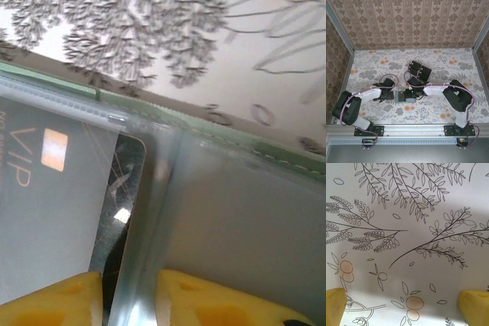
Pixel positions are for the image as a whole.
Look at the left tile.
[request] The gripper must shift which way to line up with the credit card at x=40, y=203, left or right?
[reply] Pretty sure it's left.
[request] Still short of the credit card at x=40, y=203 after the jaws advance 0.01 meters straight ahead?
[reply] yep
